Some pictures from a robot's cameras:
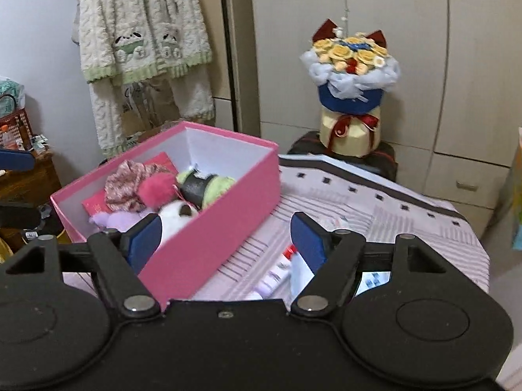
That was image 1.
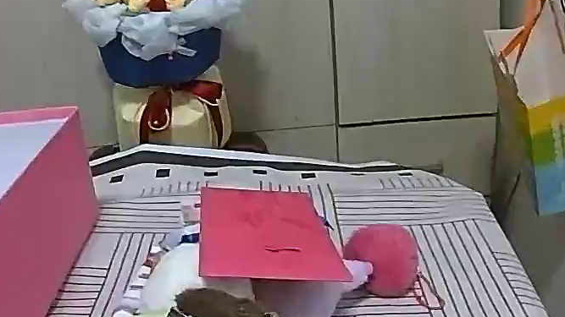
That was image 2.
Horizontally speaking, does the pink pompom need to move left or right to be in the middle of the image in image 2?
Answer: left
